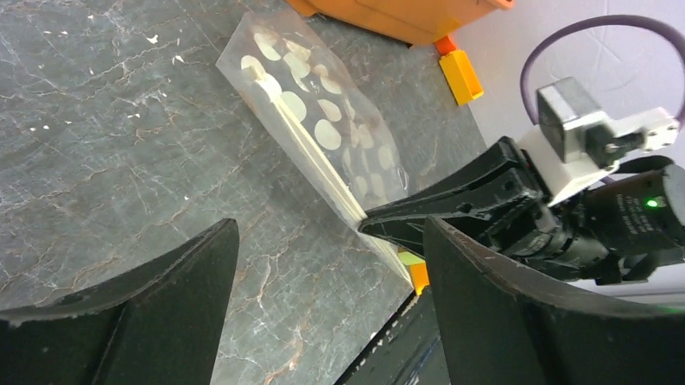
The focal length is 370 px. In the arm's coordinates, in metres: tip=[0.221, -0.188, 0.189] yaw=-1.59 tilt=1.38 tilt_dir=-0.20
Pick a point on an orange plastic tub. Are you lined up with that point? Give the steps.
Orange plastic tub: pixel (413, 5)
Spot straight below the gripper: (167, 282)
Offset right in the image ≈ 0.217 m
Offset up in the image ≈ 0.360 m
Image right, in the arm's axes = (cos(yaw), sin(yaw)) = (cos(-1.59), sin(-1.59)) = (-0.019, -1.000)
Image up, in the arm's axes = (-sin(yaw), cos(yaw)) = (1.000, -0.019)
Move = offset right * image right + offset up * image up = 0.217 * (-0.019, -1.000) + 0.360 * (1.000, -0.019) = (0.356, -0.224) m
Goal = tip + move = (0.221, -0.188) + (0.356, -0.224) = (0.577, -0.412) m
Distance to move = sqrt(0.356^2 + (-0.224)^2) = 0.421 m
Lined up (within 0.02 m)? 0.421 >= 0.02, so no
